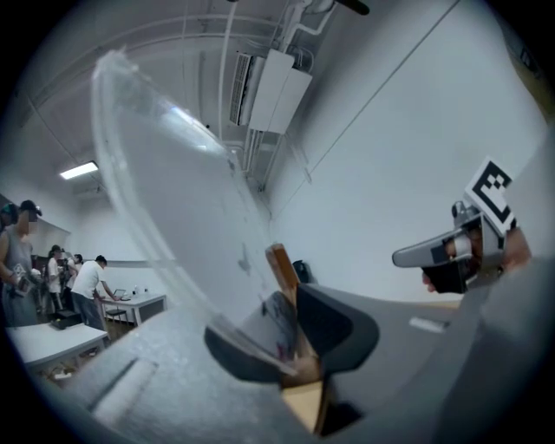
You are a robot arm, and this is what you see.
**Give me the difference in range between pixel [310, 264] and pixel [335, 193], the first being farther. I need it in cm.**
45cm

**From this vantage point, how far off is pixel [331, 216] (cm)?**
122cm

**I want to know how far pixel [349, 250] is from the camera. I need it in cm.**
103cm

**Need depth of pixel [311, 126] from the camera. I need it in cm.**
136cm

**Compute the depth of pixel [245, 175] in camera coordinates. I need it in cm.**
262cm

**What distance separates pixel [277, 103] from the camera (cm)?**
117cm

